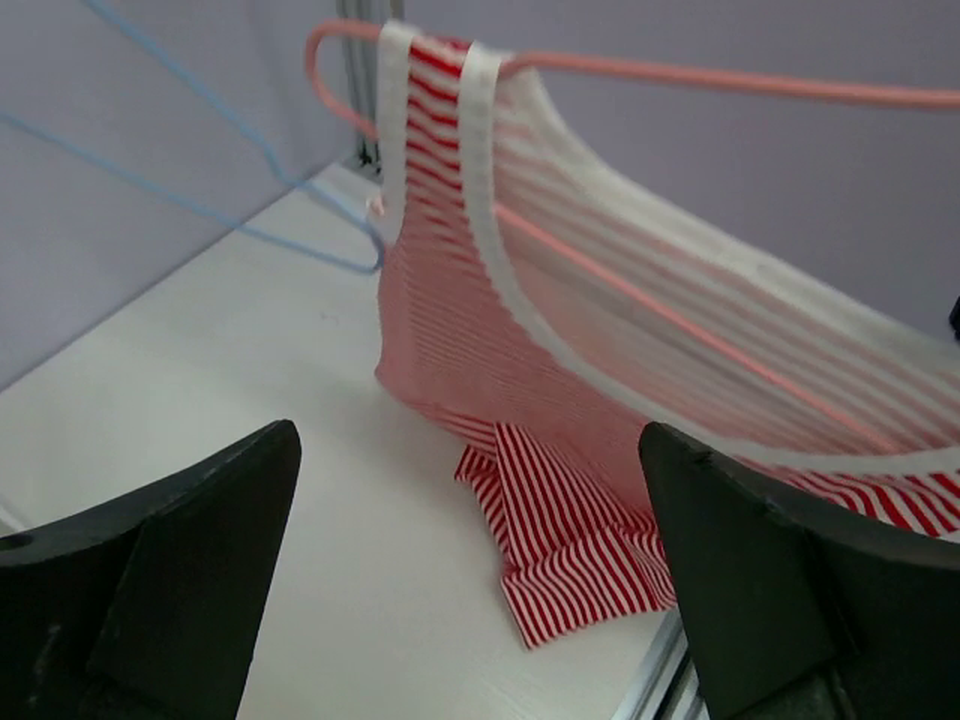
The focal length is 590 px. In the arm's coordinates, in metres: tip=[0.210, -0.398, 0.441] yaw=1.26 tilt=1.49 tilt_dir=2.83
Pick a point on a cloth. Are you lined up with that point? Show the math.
Cloth: at (771, 375)
Spot straight below the gripper: (451, 681)
Error right in the picture: about 0.119 m
Error up in the picture: about 0.060 m
Picture right, in the arm's axes = (cos(yaw), sin(yaw)) = (cos(1.26), sin(1.26)) = (0.306, 0.952)
Picture up, in the arm's axes = (-sin(yaw), cos(yaw)) = (-0.952, 0.306)
Move = error right * picture right + error up * picture up = 0.119 * (0.306, 0.952) + 0.060 * (-0.952, 0.306) = (-0.021, 0.132) m
New position = tip + move = (0.210, -0.398) + (-0.021, 0.132) = (0.189, -0.266) m
Length of the move = sqrt((-0.021)^2 + 0.132^2) = 0.134 m
Lined up (within 0.02 m)? 0.134 >= 0.02, so no
